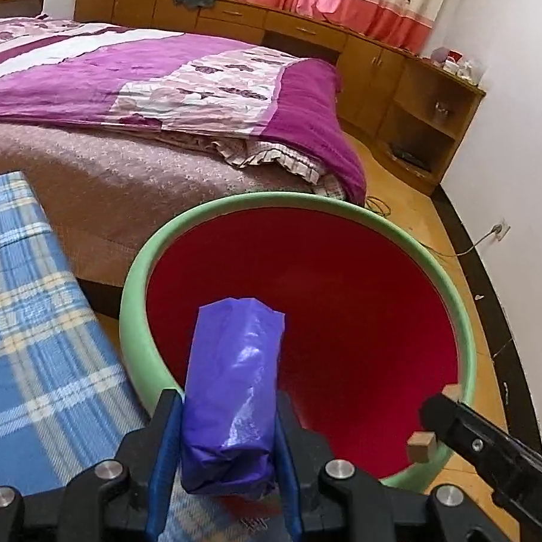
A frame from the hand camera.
Q1. How wide do my fingers need to spread to hold the purple plastic packet (cm)? Tell me briefly.
A1. It's about 3 centimetres across.

Q2. closest to cam between the purple plastic packet and the blue checked cloth? Tell me briefly.
A2. The purple plastic packet is closest.

